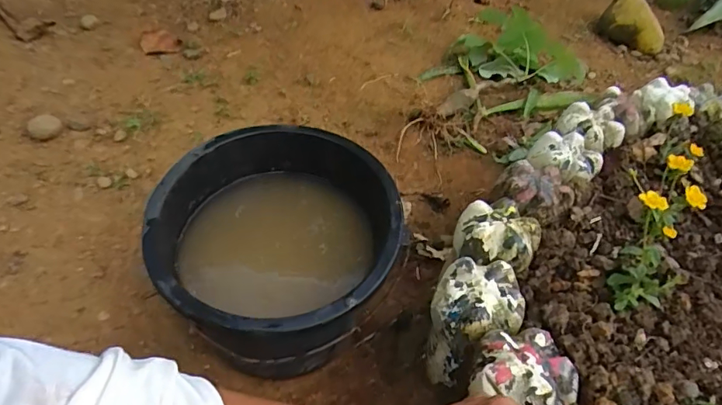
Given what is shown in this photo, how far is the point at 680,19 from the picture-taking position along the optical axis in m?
1.65

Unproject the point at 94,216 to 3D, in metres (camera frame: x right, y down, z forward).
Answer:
(-0.423, 0.022, 0.778)

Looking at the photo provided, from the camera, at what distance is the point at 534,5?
1.55 meters

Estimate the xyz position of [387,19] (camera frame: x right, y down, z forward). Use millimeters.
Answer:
(76, -531, 1426)

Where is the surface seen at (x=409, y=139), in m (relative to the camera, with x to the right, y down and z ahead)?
(0.095, -0.124, 0.960)

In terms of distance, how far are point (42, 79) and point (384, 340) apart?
0.95 meters

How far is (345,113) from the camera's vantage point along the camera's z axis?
3.387 feet

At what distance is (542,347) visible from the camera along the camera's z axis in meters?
0.44

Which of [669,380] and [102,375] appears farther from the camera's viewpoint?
[669,380]

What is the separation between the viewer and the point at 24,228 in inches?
29.67

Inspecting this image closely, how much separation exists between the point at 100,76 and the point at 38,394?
104.7 cm

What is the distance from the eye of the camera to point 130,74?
1.12 m

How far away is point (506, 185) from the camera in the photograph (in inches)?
23.80

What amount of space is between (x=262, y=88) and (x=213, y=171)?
1.663 feet

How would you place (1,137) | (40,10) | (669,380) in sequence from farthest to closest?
(40,10)
(1,137)
(669,380)

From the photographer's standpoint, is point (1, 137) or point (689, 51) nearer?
point (1, 137)

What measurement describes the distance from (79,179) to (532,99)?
0.89 m

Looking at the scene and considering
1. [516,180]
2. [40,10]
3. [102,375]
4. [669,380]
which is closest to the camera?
[102,375]

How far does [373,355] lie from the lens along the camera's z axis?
0.64m

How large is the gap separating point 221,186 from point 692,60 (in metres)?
1.44

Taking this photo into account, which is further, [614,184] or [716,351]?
[614,184]

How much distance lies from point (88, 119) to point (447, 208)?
0.71 m

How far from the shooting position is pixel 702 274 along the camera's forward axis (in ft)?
1.79
